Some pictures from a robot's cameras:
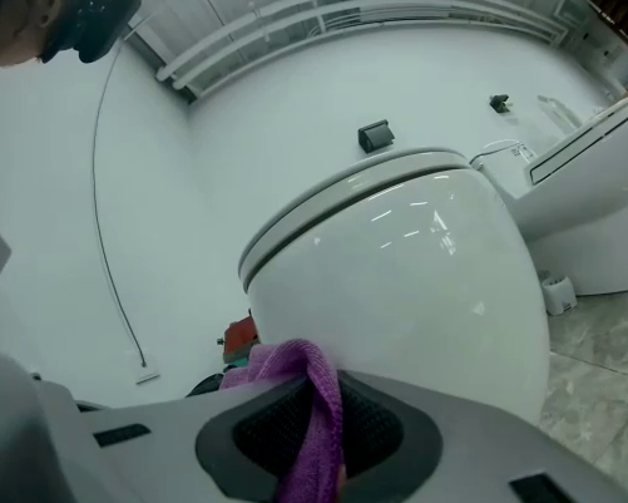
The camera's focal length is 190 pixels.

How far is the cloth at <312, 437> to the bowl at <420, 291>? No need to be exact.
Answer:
about 11 cm
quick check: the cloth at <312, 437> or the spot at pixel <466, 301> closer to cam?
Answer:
the cloth at <312, 437>
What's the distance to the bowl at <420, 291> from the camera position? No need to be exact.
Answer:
about 10 cm
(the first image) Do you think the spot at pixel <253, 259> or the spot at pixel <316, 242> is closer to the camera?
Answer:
the spot at pixel <316, 242>
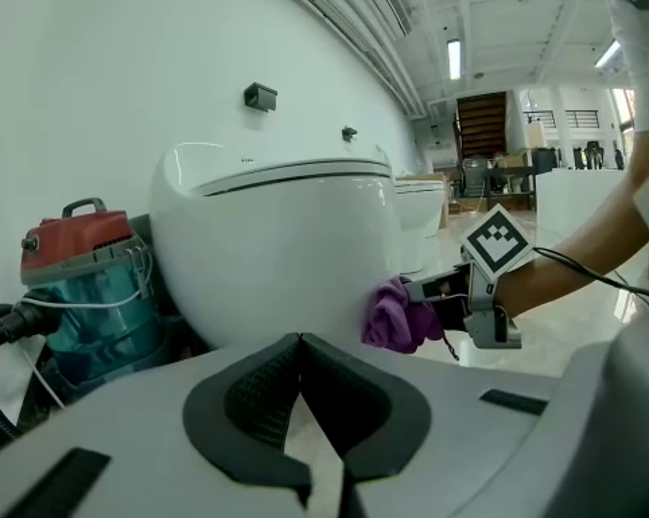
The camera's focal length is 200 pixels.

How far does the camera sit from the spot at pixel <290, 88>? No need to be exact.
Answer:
about 117 cm
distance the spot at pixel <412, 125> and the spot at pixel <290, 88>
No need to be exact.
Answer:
about 573 cm
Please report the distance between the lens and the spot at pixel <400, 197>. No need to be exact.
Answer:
about 90 cm
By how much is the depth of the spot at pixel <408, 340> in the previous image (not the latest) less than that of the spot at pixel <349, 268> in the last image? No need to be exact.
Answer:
19 cm
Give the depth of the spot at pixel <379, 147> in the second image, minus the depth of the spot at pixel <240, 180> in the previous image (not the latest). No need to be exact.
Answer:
84 cm
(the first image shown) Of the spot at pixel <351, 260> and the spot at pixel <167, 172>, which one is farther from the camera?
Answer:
the spot at pixel <167, 172>
